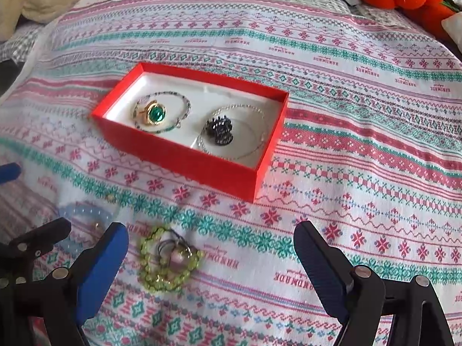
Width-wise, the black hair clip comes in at 23 millimeters.
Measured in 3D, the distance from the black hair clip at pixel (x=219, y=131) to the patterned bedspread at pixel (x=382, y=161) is 181 millimeters.
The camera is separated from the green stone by 215 millimeters.
